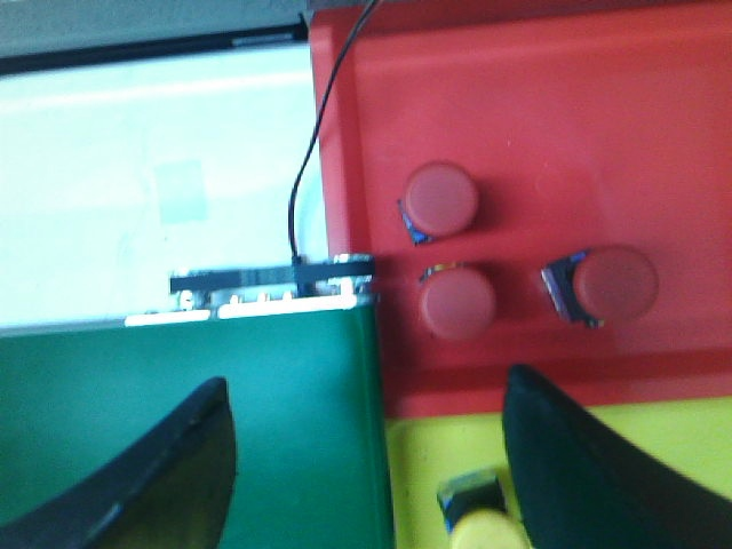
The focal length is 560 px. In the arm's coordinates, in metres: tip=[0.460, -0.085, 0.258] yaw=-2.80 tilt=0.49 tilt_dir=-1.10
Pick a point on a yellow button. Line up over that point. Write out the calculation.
Yellow button: at (486, 520)
Where the gripper would land: (399, 360)
Error right in the picture: about 0.040 m
Error up in the picture: about -0.070 m
Picture right, in the arm's axes = (cos(yaw), sin(yaw)) = (cos(-2.80), sin(-2.80)) = (-0.942, -0.335)
Picture up, in the arm's axes = (-sin(yaw), cos(yaw)) = (0.335, -0.942)
Move = error right * picture right + error up * picture up = 0.040 * (-0.942, -0.335) + (-0.070) * (0.335, -0.942) = (-0.061, 0.053) m
Target = tip + move = (0.460, -0.085) + (-0.061, 0.053) = (0.399, -0.032) m
Length of the move = sqrt((-0.061)^2 + 0.053^2) = 0.081 m
Lined up before moving (within 0.02 m)? 0.081 >= 0.02, so no
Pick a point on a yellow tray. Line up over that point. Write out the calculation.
Yellow tray: at (423, 459)
Where the gripper would land: (399, 360)
Error right in the picture: about 0.013 m
Error up in the picture: about -0.059 m
Picture right, in the arm's axes = (cos(yaw), sin(yaw)) = (cos(-2.80), sin(-2.80)) = (-0.942, -0.335)
Picture up, in the arm's axes = (-sin(yaw), cos(yaw)) = (0.335, -0.942)
Move = error right * picture right + error up * picture up = 0.013 * (-0.942, -0.335) + (-0.059) * (0.335, -0.942) = (-0.032, 0.051) m
Target = tip + move = (0.460, -0.085) + (-0.032, 0.051) = (0.428, -0.034) m
Length of the move = sqrt((-0.032)^2 + 0.051^2) = 0.060 m
Lined up before moving (within 0.02 m)? 0.060 >= 0.02, so no
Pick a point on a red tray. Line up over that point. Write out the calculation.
Red tray: at (526, 114)
Where the gripper would land: (399, 360)
Error right in the picture: about 0.082 m
Error up in the picture: about 0.149 m
Picture right, in the arm's axes = (cos(yaw), sin(yaw)) = (cos(-2.80), sin(-2.80)) = (-0.942, -0.335)
Picture up, in the arm's axes = (-sin(yaw), cos(yaw)) = (0.335, -0.942)
Move = error right * picture right + error up * picture up = 0.082 * (-0.942, -0.335) + 0.149 * (0.335, -0.942) = (-0.027, -0.168) m
Target = tip + move = (0.460, -0.085) + (-0.027, -0.168) = (0.433, -0.253) m
Length of the move = sqrt((-0.027)^2 + (-0.168)^2) = 0.170 m
Lined up before moving (within 0.02 m)? 0.170 >= 0.02, so no
